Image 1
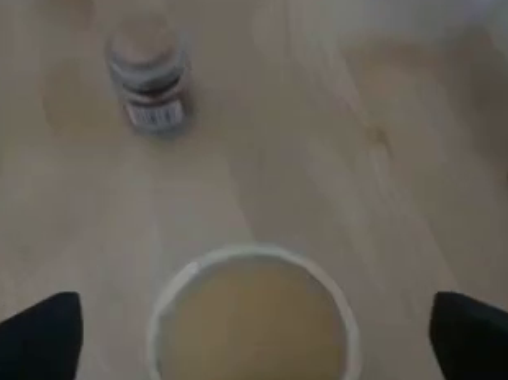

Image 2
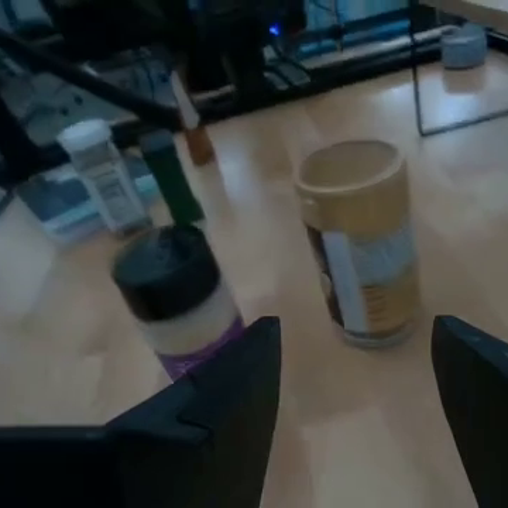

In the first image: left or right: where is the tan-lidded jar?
Left.

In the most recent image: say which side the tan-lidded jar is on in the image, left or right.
Right.

